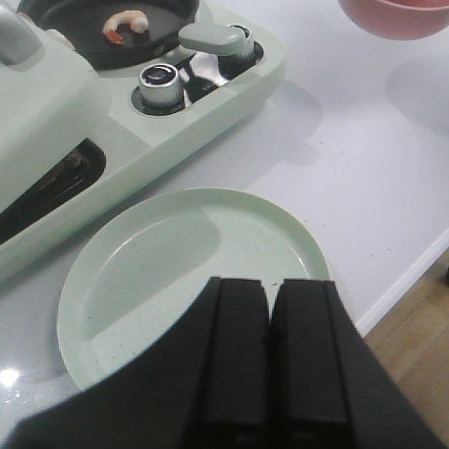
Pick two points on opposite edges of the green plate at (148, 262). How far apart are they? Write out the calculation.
Real size ~ 17.7 cm
Edge pixels: (58, 319), (291, 217)
Size in the image = sqrt((291 - 58)**2 + (319 - 217)**2) = 254 px
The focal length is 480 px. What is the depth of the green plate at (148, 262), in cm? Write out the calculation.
Depth = focal length * real size / size in the image = 480 * 17.7 / 254 = 33.4 cm
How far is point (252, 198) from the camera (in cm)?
38.3
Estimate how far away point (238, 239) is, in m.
0.377
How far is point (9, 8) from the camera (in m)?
0.295
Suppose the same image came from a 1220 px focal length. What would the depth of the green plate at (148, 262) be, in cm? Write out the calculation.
Depth = focal length * real size / size in the image = 1220 * 17.7 / 254 = 85.0 cm
